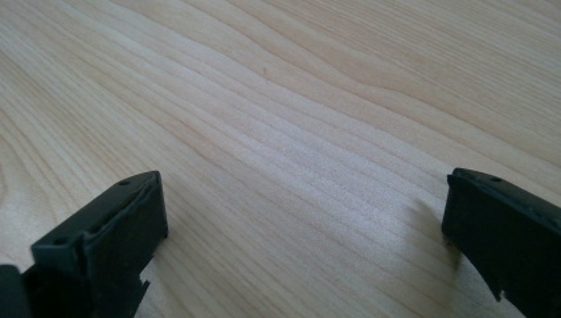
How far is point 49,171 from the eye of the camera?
10.5 centimetres

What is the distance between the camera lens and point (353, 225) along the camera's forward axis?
0.10 metres

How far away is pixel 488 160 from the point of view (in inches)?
4.29

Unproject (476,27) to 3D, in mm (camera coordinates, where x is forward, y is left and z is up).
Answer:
(142, -98, 65)

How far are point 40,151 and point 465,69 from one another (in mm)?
180

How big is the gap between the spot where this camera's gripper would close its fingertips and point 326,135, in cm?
1.8

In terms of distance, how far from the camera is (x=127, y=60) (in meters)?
0.13

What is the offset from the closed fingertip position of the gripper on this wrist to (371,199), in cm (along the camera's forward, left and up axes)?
(-1.1, -2.3, -0.8)

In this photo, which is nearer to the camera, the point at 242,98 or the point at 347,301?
the point at 347,301

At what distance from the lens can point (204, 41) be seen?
136 mm

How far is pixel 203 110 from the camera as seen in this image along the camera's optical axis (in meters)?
0.12

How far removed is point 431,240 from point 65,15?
0.19m

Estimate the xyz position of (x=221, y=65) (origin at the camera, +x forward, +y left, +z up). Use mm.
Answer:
(129, 26, 42)

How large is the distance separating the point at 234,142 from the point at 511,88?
0.400 feet

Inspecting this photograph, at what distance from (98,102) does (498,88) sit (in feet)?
0.56

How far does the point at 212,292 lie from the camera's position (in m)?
0.09

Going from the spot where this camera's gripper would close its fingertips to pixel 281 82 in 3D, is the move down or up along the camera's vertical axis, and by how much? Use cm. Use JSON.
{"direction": "up", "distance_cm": 3.9}

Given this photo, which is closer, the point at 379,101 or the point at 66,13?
the point at 379,101

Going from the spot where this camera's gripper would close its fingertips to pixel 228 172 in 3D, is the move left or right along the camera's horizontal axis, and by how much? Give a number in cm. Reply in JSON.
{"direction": "left", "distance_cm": 2.8}

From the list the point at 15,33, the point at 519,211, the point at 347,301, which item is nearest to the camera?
the point at 519,211

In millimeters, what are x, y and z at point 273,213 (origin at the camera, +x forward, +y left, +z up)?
(99, 2, -19)

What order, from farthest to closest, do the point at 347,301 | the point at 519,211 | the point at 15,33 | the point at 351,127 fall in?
the point at 15,33, the point at 351,127, the point at 347,301, the point at 519,211

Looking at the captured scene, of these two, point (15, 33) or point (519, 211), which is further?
point (15, 33)

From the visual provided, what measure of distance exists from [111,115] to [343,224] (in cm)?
10.0

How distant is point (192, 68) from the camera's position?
0.420ft

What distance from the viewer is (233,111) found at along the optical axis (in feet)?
0.39
